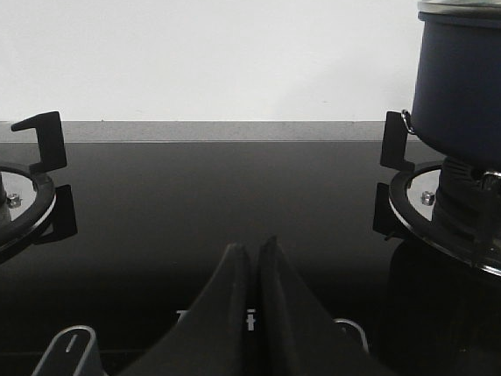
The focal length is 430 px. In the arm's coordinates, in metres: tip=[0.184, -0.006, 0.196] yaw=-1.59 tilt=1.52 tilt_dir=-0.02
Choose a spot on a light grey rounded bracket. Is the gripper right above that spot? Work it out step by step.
Light grey rounded bracket: pixel (71, 349)
Where the gripper would land: below the picture
Error right in the picture ≈ -0.063 m
Error up in the picture ≈ 0.023 m
Picture right, in the arm's axes = (cos(yaw), sin(yaw)) = (cos(-1.59), sin(-1.59)) = (-0.019, -1.000)
Picture up, in the arm's axes = (-sin(yaw), cos(yaw)) = (1.000, -0.019)
Move = error right × picture right + error up × picture up = -0.063 × (-0.019, -1.000) + 0.023 × (1.000, -0.019) = (0.024, 0.063) m
Goal = tip + move = (0.184, -0.006) + (0.024, 0.063) = (0.208, 0.057) m
Distance to move = √(0.024² + 0.063²) = 0.067 m
Lined up (within 0.02 m)? 0.067 ≥ 0.02, so no
